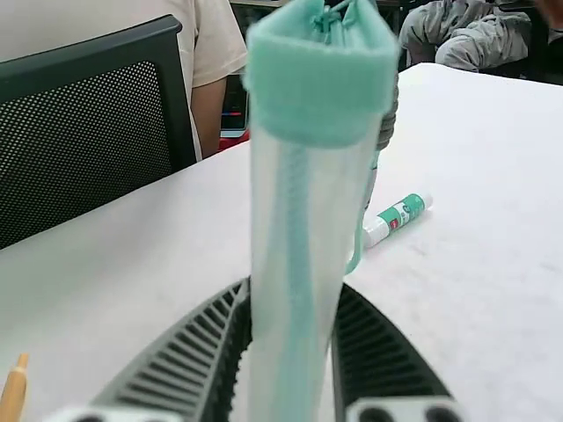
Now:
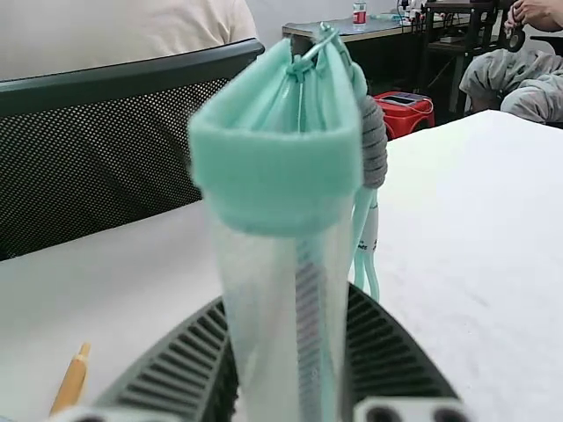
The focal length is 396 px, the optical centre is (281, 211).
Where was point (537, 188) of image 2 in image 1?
[467, 137]
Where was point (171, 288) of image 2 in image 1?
[111, 284]
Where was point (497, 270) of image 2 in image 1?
[432, 221]
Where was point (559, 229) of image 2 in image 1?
[489, 173]
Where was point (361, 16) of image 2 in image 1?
out of view
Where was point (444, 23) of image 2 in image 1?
out of view
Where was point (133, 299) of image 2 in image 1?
[70, 301]
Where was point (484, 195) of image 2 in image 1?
[418, 149]
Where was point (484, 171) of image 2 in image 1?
[418, 126]
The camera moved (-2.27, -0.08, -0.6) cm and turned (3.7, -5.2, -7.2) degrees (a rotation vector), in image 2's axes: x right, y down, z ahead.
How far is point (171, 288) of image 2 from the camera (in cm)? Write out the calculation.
Same point in image 1: (111, 284)
Lens distortion: small
Without the rotation = (111, 284) rotated by (-3.7, 5.2, 7.2) degrees = (141, 288)
Disparity in x = 141 - 171 = -30 px
Pixels from centre = 141 - 281 = -140 px
Depth = (focal length * move right - pixels from centre * move ahead) / disparity = (396 * (-2.27) - (-140) * (-0.6)) / (-30) = (-898.92 - 84) / (-30) = -982.92 / (-30) = 32.8 cm
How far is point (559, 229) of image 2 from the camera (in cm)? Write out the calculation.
Same point in image 1: (489, 173)
Lens distortion: small
Without the rotation = (489, 173) rotated by (-3.7, 5.2, 7.2) degrees = (538, 227)
Disparity in x = 538 - 559 = -21 px
Pixels from centre = 538 - 281 = 257 px
Depth = (focal length * move right - pixels from centre * move ahead) / disparity = (396 * (-2.27) - 257 * (-0.6)) / (-21) = (-898.92 - (-154.2)) / (-21) = -744.72 / (-21) = 35.5 cm
